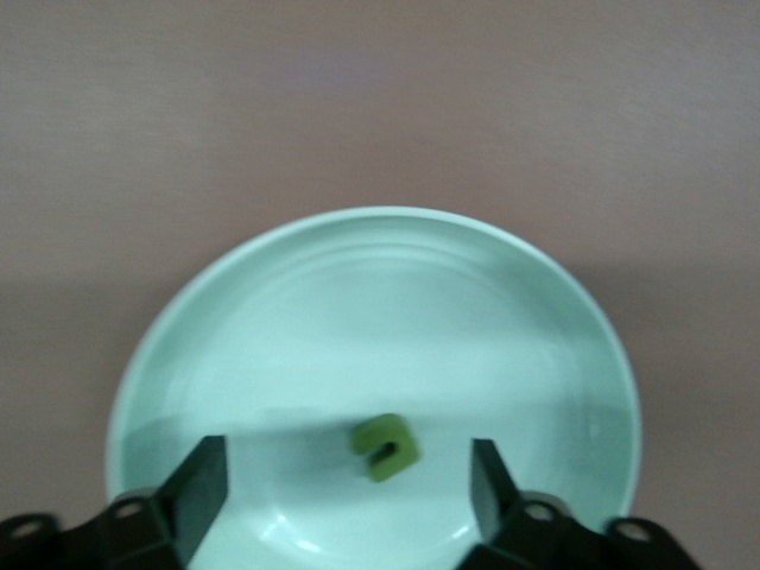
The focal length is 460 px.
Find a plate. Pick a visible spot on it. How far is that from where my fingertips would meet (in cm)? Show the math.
Where the fingertips would meet: pixel (352, 454), depth ≈ 16.4 cm
Plate: pixel (347, 317), depth ≈ 18.0 cm
Forward = object depth - fingertip depth = 18.0 - 16.4 = 1.6 cm
Right of the fingertips ≈ -0.3 cm
Down from the fingertips ≈ -4.8 cm
Distance = √(forward² + right² + down²) = √(1.6² + (-0.3)² + (-4.8)²) = 5.1 cm
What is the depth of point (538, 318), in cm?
18.0
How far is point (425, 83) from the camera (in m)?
0.17
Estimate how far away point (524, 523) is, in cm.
10.4
